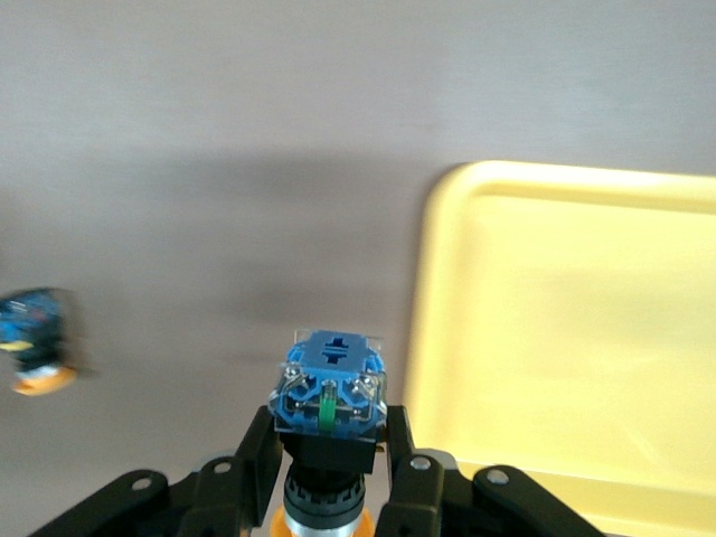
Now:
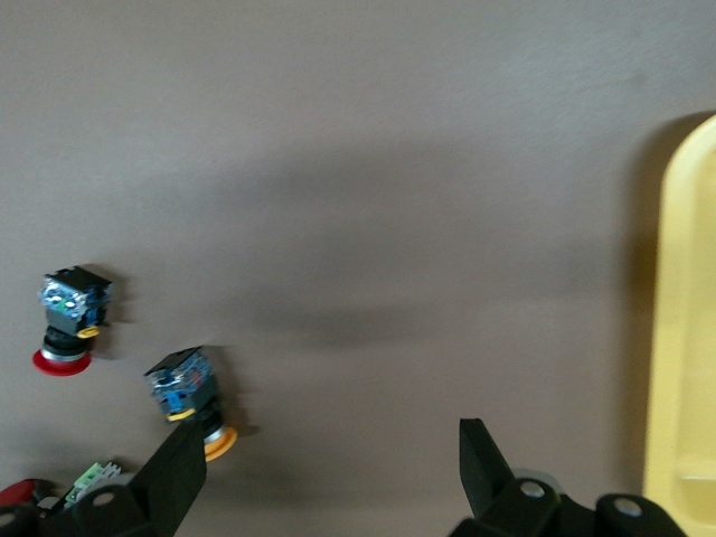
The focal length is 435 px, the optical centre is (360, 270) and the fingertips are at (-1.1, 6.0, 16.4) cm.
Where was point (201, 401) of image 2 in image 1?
[40, 337]
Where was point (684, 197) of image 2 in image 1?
[449, 226]
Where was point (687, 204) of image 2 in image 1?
[452, 232]
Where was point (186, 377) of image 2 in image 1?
[29, 313]
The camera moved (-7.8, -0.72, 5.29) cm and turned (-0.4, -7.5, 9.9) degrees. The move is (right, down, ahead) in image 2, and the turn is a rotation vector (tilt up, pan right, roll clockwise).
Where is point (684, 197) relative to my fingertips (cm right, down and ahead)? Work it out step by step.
Match in image 1: (449, 226)
Lens distortion: small
Corrected for the turn = (449, 226) rotated by (0.4, 7.5, -9.9) degrees = (500, 201)
Disparity in x = 500 − 684 = -184 px
Pixels from centre = 500 − 360 = 140 px
Depth = (focal length × move right − pixels from centre × move ahead) ÷ disparity = (435 × (-7.8) − 140 × 5.29) ÷ (-184) = (-3393 − 740.6) ÷ (-184) = -4133.6 ÷ (-184) = 22.5 cm
Right of the camera ≈ 17.0 cm
Down from the camera ≈ -3.8 cm
Offset = (right, down, depth) − fingertips = (17.0, -3.8, 22.5) − (-1.1, 6.0, 16.4) = (18.1, -9.8, 6.1) cm
Is that point where the fingertips would close? no
